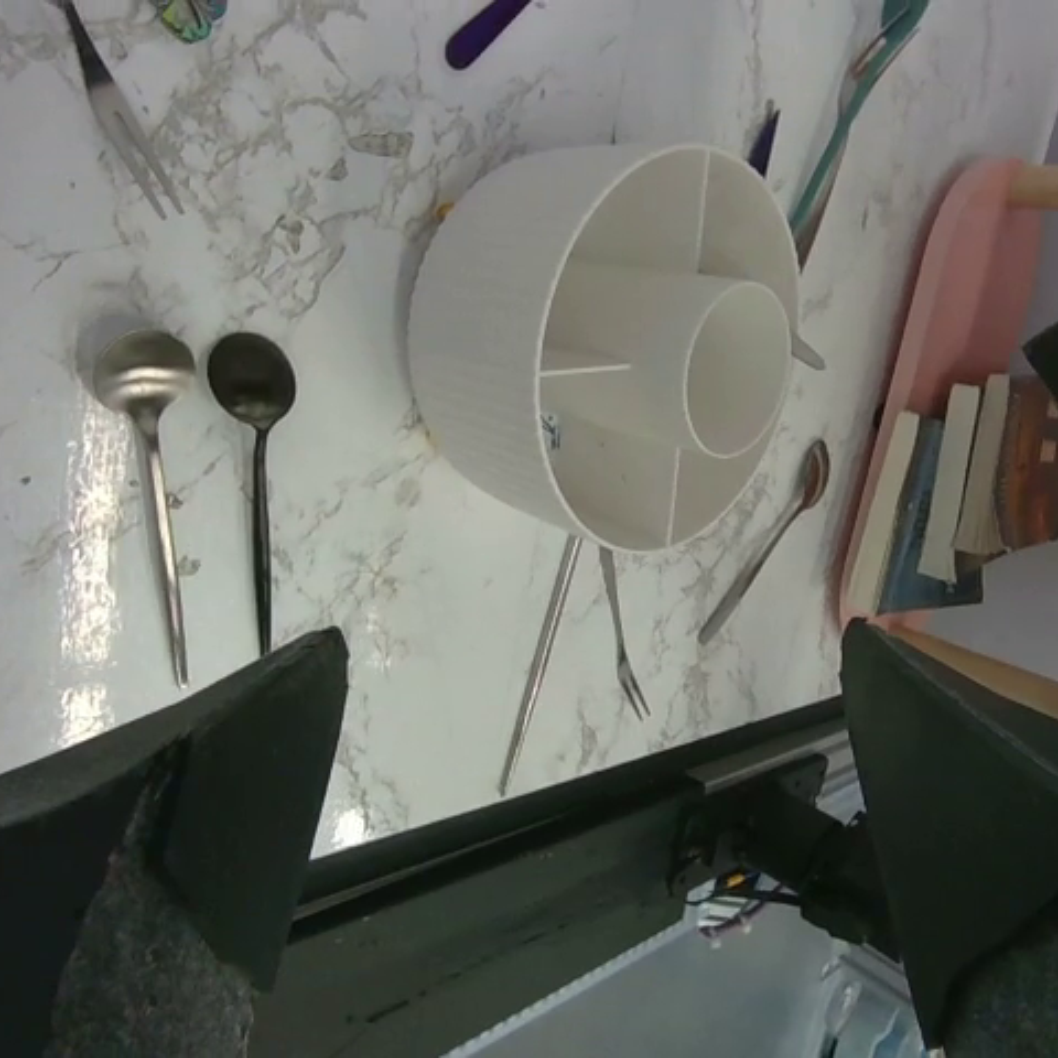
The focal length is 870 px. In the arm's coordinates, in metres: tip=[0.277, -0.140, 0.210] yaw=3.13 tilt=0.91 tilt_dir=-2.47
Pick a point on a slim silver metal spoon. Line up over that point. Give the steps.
Slim silver metal spoon: at (142, 373)
Spot straight below the gripper: (160, 440)
Offset right in the picture ≈ -0.006 m
Offset up in the picture ≈ 0.025 m
Picture right, in the arm's axes = (cos(yaw), sin(yaw)) = (cos(3.13), sin(3.13)) = (-1.000, 0.012)
Picture up, in the arm's axes = (-sin(yaw), cos(yaw)) = (-0.012, -1.000)
Move = offset right · picture right + offset up · picture up = -0.006 · (-1.000, 0.012) + 0.025 · (-0.012, -1.000) = (0.006, -0.025) m
Goal = tip + move = (0.277, -0.140) + (0.006, -0.025) = (0.283, -0.165) m
Distance to move = √(0.006² + (-0.025)²) = 0.026 m
Lined up already (within 0.02 m)? 0.026 ≥ 0.02, so no
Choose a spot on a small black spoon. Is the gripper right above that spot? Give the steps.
Small black spoon: at (250, 373)
Spot straight below the gripper: (160, 440)
Offset right in the picture ≈ 0.031 m
Offset up in the picture ≈ 0.018 m
Picture right, in the arm's axes = (cos(yaw), sin(yaw)) = (cos(3.13), sin(3.13)) = (-1.000, 0.012)
Picture up, in the arm's axes = (-sin(yaw), cos(yaw)) = (-0.012, -1.000)
Move = offset right · picture right + offset up · picture up = 0.031 · (-1.000, 0.012) + 0.018 · (-0.012, -1.000) = (-0.031, -0.018) m
Goal = tip + move = (0.277, -0.140) + (-0.031, -0.018) = (0.246, -0.158) m
Distance to move = √((-0.031)² + (-0.018)²) = 0.036 m
Lined up (within 0.02 m)? 0.036 ≥ 0.02, so no
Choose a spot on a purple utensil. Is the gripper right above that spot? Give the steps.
Purple utensil: at (481, 31)
Spot straight below the gripper: (160, 440)
Offset right in the picture ≈ 0.138 m
Offset up in the picture ≈ 0.134 m
Picture right, in the arm's axes = (cos(yaw), sin(yaw)) = (cos(3.13), sin(3.13)) = (-1.000, 0.012)
Picture up, in the arm's axes = (-sin(yaw), cos(yaw)) = (-0.012, -1.000)
Move = offset right · picture right + offset up · picture up = 0.138 · (-1.000, 0.012) + 0.134 · (-0.012, -1.000) = (-0.140, -0.132) m
Goal = tip + move = (0.277, -0.140) + (-0.140, -0.132) = (0.137, -0.272) m
Distance to move = √((-0.140)² + (-0.132)²) = 0.192 m
Lined up (within 0.02 m)? 0.192 ≥ 0.02, so no
